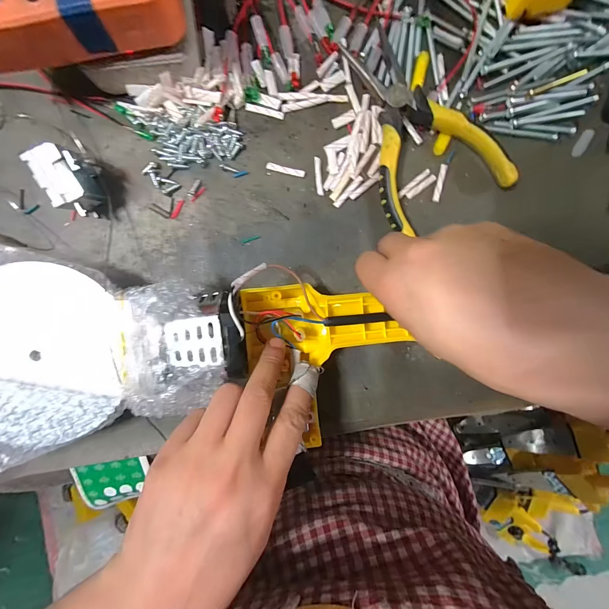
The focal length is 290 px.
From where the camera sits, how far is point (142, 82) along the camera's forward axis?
0.197 meters

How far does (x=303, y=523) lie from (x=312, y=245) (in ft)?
0.687

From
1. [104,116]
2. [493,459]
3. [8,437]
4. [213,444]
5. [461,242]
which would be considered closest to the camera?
[461,242]

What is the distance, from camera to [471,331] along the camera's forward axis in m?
0.118

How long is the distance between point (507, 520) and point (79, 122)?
142.8 cm

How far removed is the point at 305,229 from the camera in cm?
22.3

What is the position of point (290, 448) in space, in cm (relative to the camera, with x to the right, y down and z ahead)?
(-0.8, 8.2, 16.6)

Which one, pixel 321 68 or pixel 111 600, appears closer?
pixel 111 600

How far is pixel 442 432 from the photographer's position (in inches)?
13.88

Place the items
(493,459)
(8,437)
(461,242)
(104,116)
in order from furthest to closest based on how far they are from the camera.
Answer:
(493,459), (104,116), (8,437), (461,242)

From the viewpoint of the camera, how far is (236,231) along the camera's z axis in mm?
222

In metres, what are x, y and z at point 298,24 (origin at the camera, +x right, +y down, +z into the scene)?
(-0.004, -0.205, 0.212)

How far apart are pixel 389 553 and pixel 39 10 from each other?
375mm

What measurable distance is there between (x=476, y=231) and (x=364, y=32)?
0.185 metres

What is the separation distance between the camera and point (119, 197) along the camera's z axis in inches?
8.60

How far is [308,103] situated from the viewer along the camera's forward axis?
0.216m

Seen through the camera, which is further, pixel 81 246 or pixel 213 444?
pixel 81 246

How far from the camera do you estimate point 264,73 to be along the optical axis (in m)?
0.212

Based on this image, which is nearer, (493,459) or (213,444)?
(213,444)

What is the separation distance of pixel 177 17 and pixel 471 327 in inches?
9.07

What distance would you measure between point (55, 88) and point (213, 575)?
0.321 metres

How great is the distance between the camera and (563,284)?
0.109m

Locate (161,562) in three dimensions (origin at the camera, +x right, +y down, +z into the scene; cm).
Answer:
(-6.7, 12.1, 13.5)
